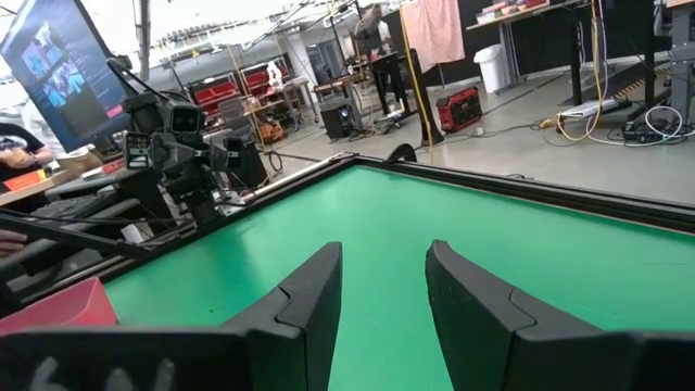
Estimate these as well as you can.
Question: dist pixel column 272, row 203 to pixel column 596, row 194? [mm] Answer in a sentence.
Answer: It's about 619 millimeters.

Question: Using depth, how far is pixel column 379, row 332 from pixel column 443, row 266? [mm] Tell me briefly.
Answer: ~271 millimeters

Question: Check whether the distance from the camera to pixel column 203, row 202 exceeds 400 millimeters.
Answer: yes

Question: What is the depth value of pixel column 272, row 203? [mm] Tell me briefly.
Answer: 815 millimeters.

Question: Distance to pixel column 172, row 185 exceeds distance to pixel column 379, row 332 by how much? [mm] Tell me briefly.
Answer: About 359 millimeters.

